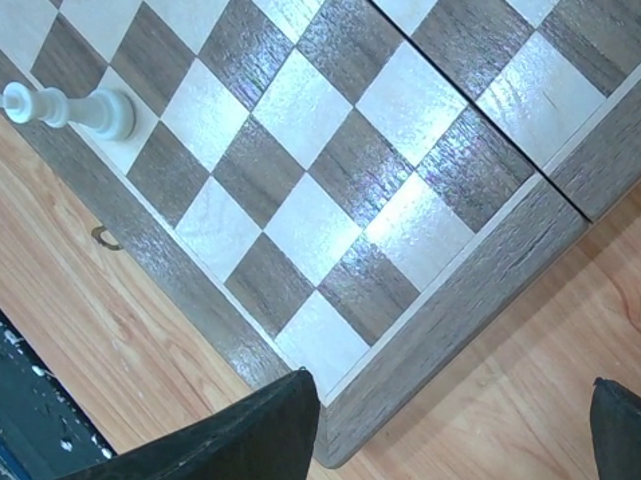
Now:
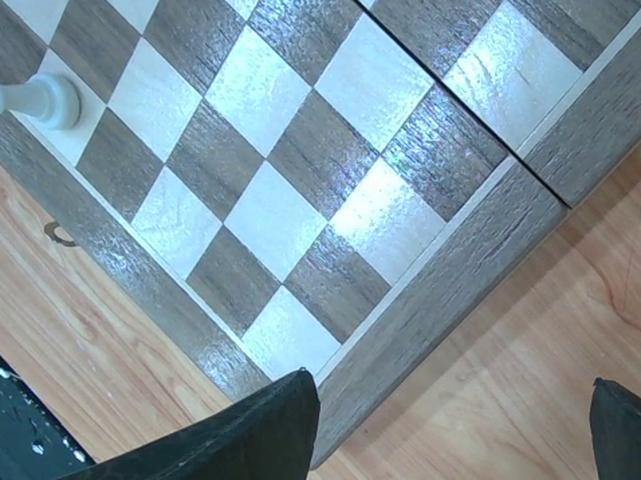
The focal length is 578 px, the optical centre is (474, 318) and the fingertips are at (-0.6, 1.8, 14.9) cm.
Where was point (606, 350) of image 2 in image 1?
[621, 359]
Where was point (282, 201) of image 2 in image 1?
[320, 211]
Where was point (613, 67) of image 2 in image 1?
[634, 94]
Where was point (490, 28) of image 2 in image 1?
[521, 56]
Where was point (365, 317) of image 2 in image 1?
[394, 321]
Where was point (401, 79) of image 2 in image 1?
[437, 100]
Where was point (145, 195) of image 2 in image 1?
[190, 202]
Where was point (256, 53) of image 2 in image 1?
[302, 74]
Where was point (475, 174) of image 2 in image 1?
[503, 190]
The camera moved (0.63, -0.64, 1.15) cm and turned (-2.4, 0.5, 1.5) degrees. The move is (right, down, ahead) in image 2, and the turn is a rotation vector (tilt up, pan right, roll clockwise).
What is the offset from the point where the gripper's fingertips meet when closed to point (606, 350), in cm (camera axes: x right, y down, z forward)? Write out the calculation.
Same point in image 1: (621, 359)
Lens distortion: small
Without the rotation = (621, 359) rotated by (2.4, -0.5, -1.5) degrees = (616, 331)
Disparity in y = 331 − 350 = -19 px
Pixels from centre = 331 − 318 = 13 px
Depth = (focal length × move down − pixels from centre × move ahead) / disparity = (578 × (-0.64) − 13 × 1.15) / (-19) = (-369.92 − 14.95) / (-19) = -384.87 / (-19) = 20.3 cm
Right of the camera = (x − centre x) × depth / focal length = (606 − 474) × 20.3 / 578 = 4.6 cm
Down from the camera = (y − centre y) × depth / focal length = (350 − 318) × 20.3 / 578 = 1.1 cm
From the fingertips = (right, down, depth) − fingertips = (4.6, 1.1, 20.3) − (-0.6, 1.8, 14.9) = (5.2, -0.7, 5.4) cm
Between the fingers? no
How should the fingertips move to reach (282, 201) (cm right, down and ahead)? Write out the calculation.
Same point in image 1: (320, 211)
Lens distortion: small
Without the rotation = (320, 211) rotated by (2.4, -0.5, -1.5) degrees = (310, 190)
Disparity in x = 310 − 282 = 28 px
Pixels from centre = 310 − 474 = -164 px
Depth = (focal length × move right − pixels from centre × move ahead) / disparity = (578 × 0.63 − (-164) × 1.15) / 28 = (364.14 − (-188.6)) / 28 = 552.74 / 28 = 19.7 cm
Right of the camera = (x − centre x) × depth / focal length = (282 − 474) × 19.7 / 578 = -6.5 cm
Down from the camera = (y − centre y) × depth / focal length = (201 − 318) × 19.7 / 578 = -4.0 cm
From the fingertips = (right, down, depth) − fingertips = (-6.5, -4.0, 19.7) − (-0.6, 1.8, 14.9) = (-5.9, -5.8, 4.8) cm
Between the fingers? no
